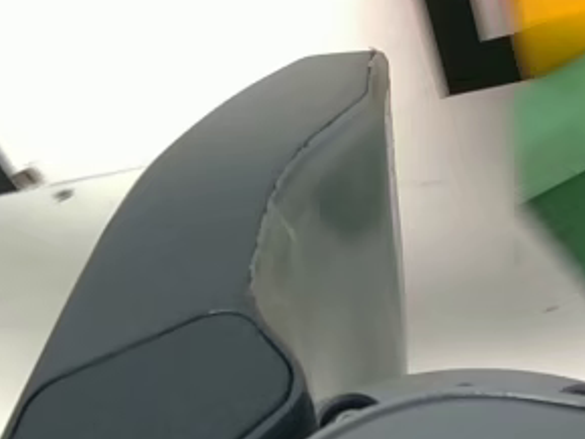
Need the closer of the spot at pixel (422, 355) and the spot at pixel (284, 23) to the camera. Answer in JSON. Answer: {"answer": "spot at pixel (284, 23)"}
Distance between the spot at pixel (525, 324) and the spot at pixel (478, 229) please
In mm, please. Roughly is fine. Answer in JSON. Answer: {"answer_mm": 55}
Distance of the spot at pixel (525, 324) from the lens in mm? Roughly is fine. Answer in JSON. Answer: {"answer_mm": 329}
Is the spot at pixel (19, 94) nearer than 200 mm to the camera or not? Answer in JSON. Answer: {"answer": false}
Estimate depth: the spot at pixel (29, 59). In mm, please. Roughly is fine. Answer in JSON. Answer: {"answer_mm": 283}
Distance of the spot at pixel (424, 98) from camera < 600 mm? Answer in JSON. Answer: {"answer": true}
From where this photo was taken, how far away is the spot at pixel (478, 229) in mm? Roughly is fine. Answer in JSON. Answer: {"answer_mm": 301}
